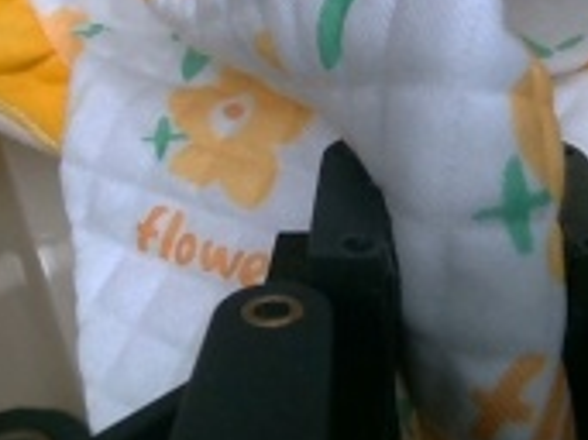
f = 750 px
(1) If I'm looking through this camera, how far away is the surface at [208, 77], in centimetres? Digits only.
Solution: 13.7
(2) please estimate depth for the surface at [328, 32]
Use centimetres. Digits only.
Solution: 8.3
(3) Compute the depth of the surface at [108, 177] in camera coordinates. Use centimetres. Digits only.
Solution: 13.8
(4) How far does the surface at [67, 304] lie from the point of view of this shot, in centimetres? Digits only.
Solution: 18.4
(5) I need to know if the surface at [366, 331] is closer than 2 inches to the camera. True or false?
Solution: false
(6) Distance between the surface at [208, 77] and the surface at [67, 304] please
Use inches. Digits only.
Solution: 3.0
